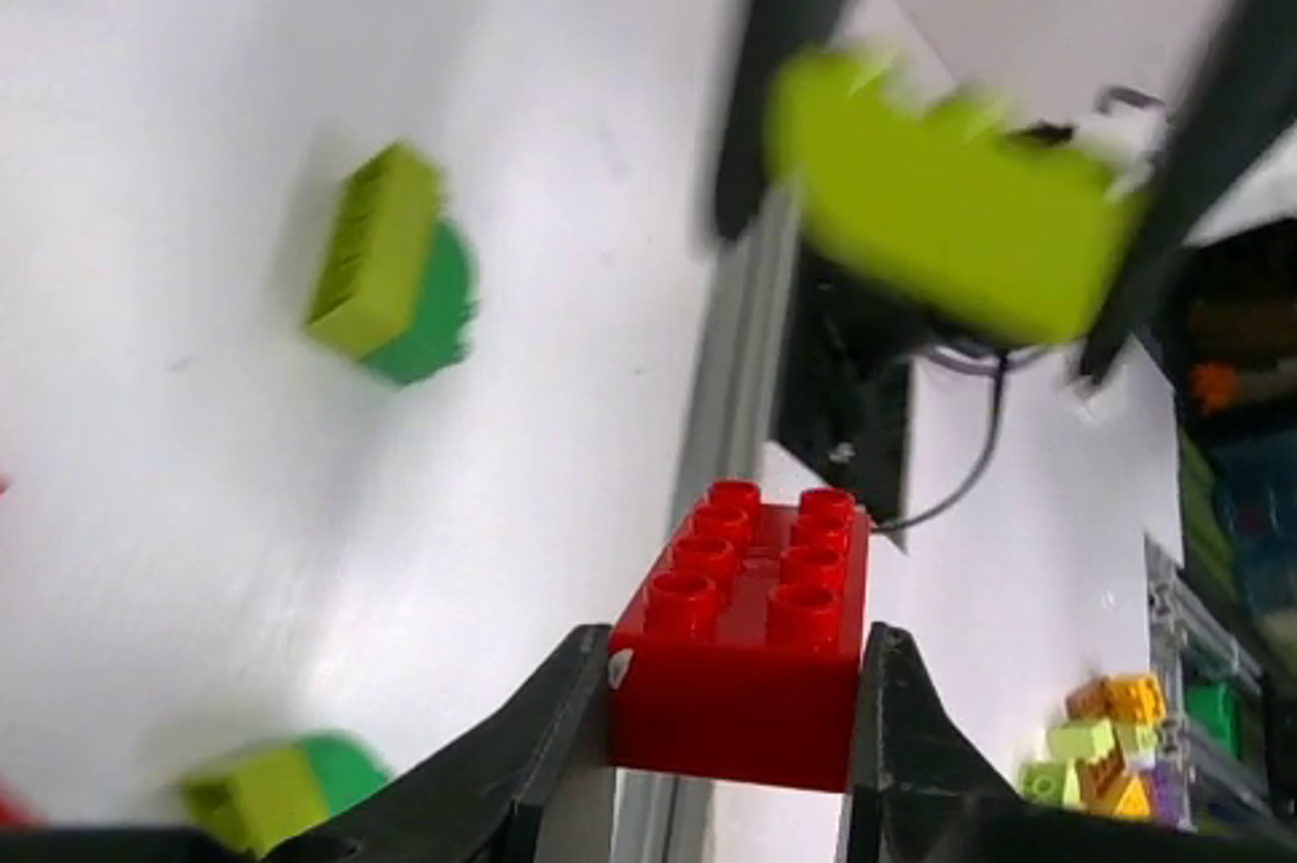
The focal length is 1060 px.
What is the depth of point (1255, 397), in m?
4.157
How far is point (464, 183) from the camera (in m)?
0.393
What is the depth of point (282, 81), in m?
0.340
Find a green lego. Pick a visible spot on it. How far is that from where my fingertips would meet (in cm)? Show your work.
Where the fingertips would meet: at (694, 663), depth ≈ 14.9 cm
Green lego: at (381, 234), depth ≈ 32.0 cm
Ahead = object depth − fingertip depth = 32.0 − 14.9 = 17.1 cm
Right of the fingertips ≈ -10.2 cm
Down from the fingertips ≈ -11.2 cm
Distance = √(ahead² + right² + down²) = √(17.1² + (-10.2)² + (-11.2)²) = 22.8 cm
